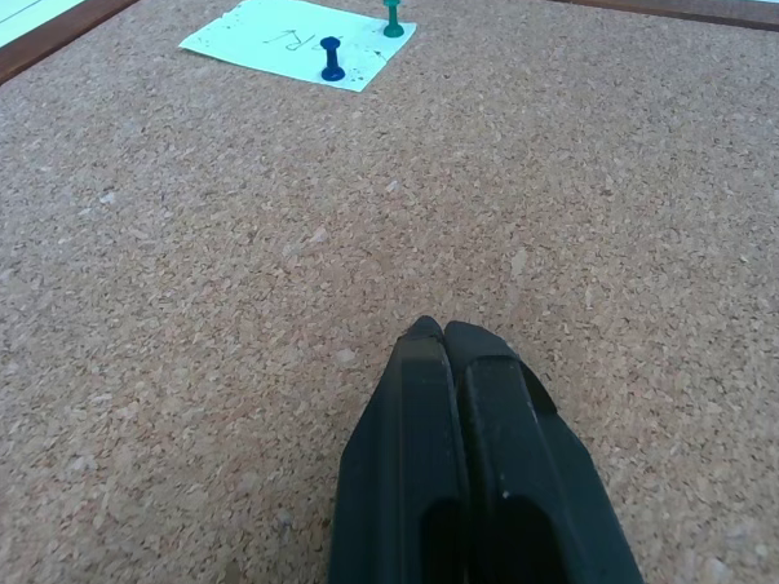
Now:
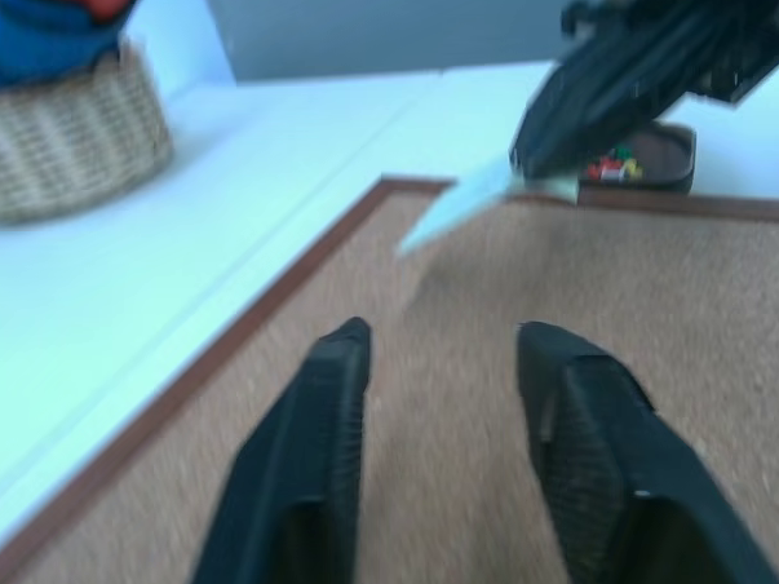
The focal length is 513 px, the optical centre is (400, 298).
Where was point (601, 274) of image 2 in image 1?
[464, 57]
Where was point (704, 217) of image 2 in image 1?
[603, 5]
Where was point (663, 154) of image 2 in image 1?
out of view
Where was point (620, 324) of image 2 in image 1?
[473, 116]
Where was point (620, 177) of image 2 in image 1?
out of view
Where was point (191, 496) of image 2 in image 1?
out of view
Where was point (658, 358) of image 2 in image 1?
[509, 156]
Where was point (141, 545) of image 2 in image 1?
out of view
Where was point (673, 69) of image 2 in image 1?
out of view
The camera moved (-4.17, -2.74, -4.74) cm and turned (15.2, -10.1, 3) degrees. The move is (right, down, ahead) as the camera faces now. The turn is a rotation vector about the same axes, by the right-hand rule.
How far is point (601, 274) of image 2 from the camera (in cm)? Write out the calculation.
Same point in image 1: (464, 57)
Lens distortion: small
Without the rotation = (464, 57) rotated by (-15.2, 10.1, -3) degrees = (541, 198)
Shift in y = 198 - 274 = -76 px
Pixels from centre = 198 - 298 = -100 px
Depth = (focal length · move down - pixels from centre · move ahead) / shift = (513 · (-2.74) - (-100) · (-4.74)) / (-76) = (-1405.62 - 474) / (-76) = -1879.62 / (-76) = 24.7 cm
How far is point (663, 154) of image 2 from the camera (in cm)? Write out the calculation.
Same point in image 1: out of view, so can't triangulate
Depth ≈ 31.3 cm
